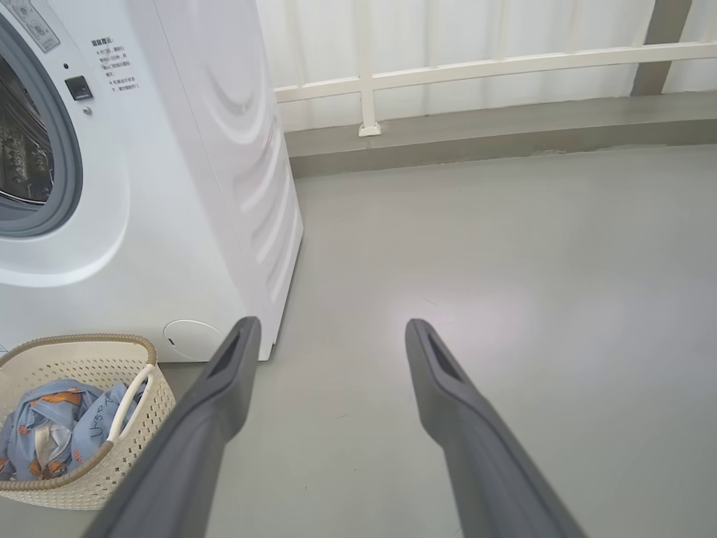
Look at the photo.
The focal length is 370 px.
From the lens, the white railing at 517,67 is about 111 cm away.
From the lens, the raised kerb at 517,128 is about 113 cm away.
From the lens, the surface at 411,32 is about 111 cm away.
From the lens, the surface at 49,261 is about 49 cm away.
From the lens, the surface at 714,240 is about 75 cm away.
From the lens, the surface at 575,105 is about 123 cm away.
